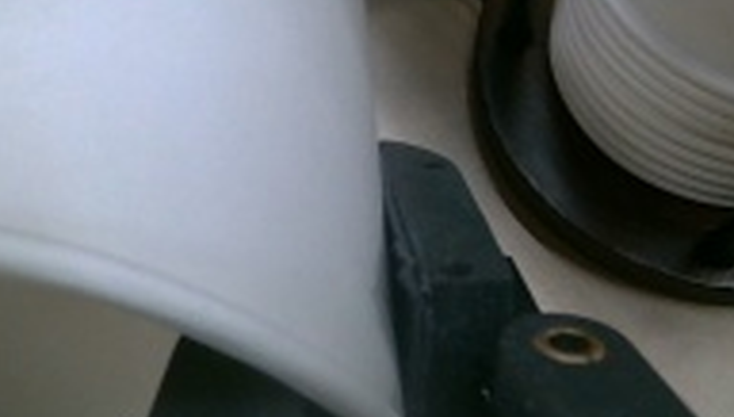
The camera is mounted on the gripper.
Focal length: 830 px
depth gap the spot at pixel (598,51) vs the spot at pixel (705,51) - 2.2 cm
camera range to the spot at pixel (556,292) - 18.8 cm
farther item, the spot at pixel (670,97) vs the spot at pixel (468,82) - The spot at pixel (468,82)
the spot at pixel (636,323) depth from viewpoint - 18.4 cm
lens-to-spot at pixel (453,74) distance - 20.9 cm
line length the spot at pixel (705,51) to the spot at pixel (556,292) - 6.5 cm
